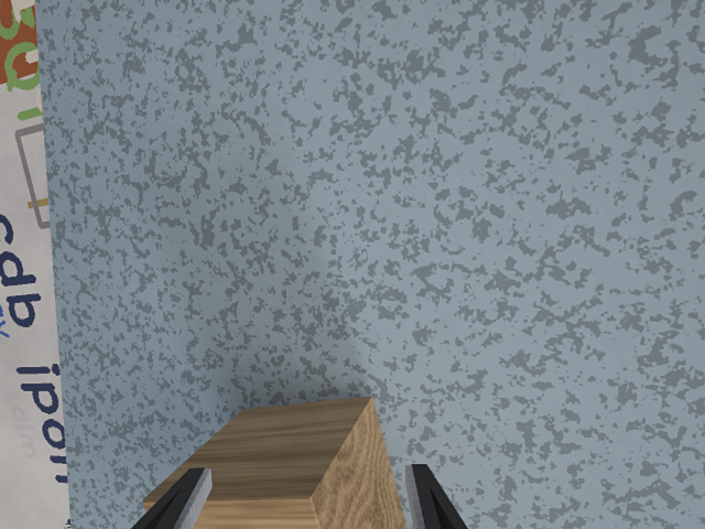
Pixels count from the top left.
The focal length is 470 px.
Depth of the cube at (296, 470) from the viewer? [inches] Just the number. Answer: 4.8
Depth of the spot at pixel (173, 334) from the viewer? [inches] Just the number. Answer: 7.0
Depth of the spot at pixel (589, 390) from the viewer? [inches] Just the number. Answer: 5.3
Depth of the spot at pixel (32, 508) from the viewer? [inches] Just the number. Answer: 9.1
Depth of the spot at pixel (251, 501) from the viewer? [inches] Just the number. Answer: 4.5
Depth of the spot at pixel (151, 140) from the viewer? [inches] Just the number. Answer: 6.5
